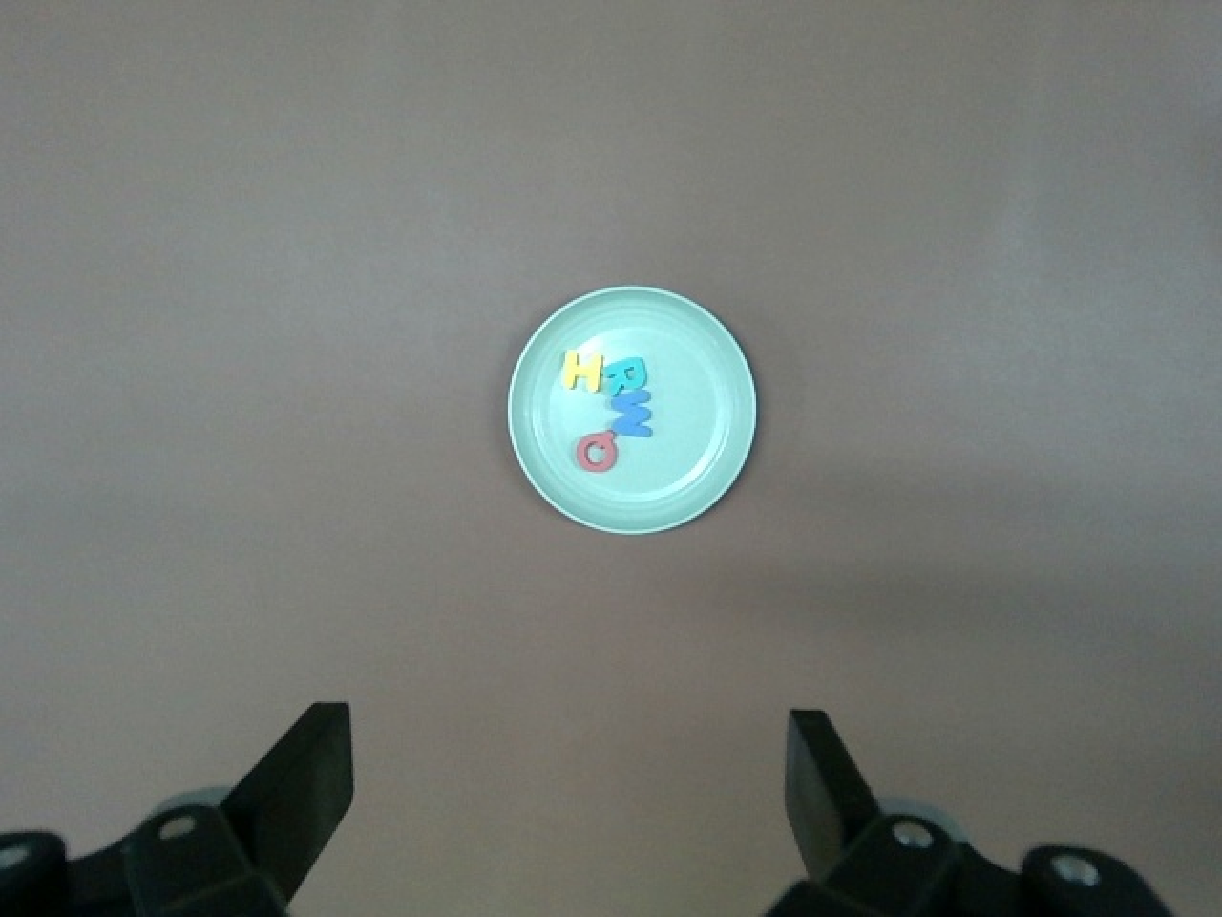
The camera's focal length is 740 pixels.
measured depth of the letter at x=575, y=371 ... 612 millimeters
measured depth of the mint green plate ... 620 millimeters
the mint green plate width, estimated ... 199 millimeters
